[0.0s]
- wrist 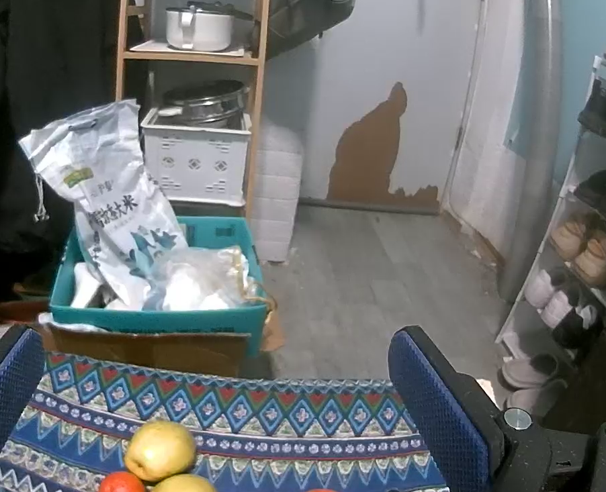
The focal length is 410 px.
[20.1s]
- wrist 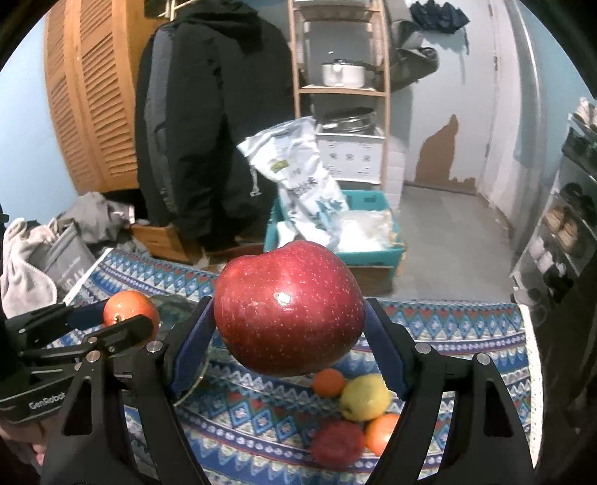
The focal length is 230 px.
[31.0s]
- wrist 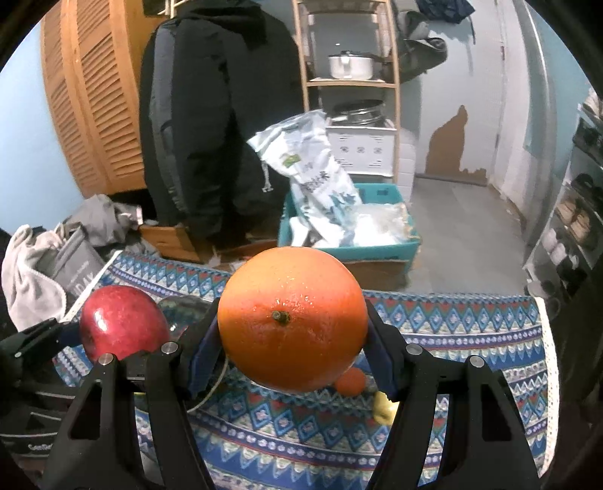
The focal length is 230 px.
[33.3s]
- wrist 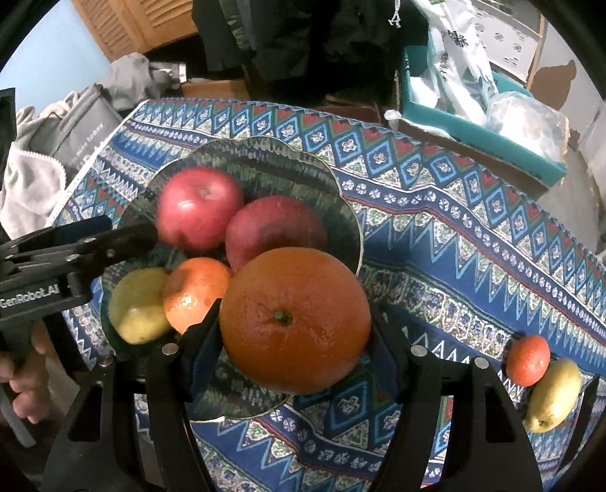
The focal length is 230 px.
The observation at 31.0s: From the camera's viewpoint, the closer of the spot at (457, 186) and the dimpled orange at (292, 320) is the dimpled orange at (292, 320).
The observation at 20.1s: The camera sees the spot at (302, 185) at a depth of 59.0 cm.
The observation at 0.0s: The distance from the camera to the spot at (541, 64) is 117.7 cm.
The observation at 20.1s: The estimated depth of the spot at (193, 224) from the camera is 65.1 cm.
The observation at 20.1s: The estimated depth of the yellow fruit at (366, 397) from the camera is 23.3 cm.
